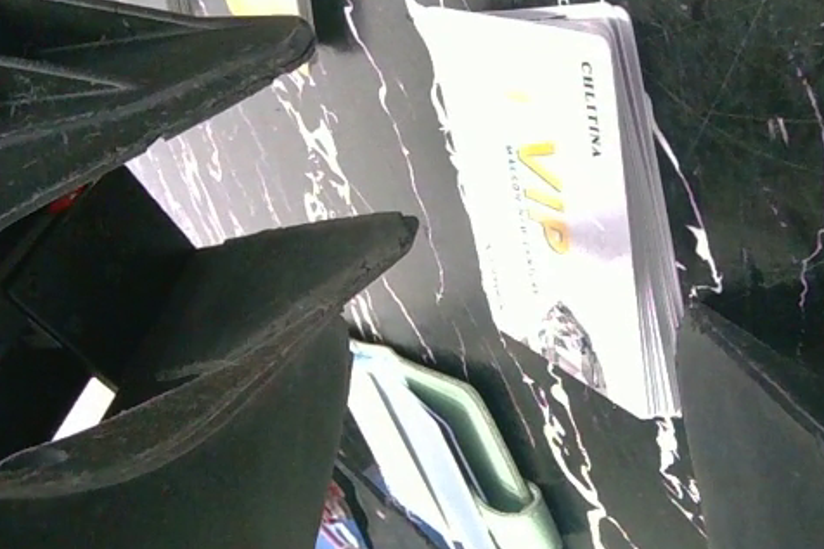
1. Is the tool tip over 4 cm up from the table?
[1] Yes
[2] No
2
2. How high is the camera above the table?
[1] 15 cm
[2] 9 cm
2
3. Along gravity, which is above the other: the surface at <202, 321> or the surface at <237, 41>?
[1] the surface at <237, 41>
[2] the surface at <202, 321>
2
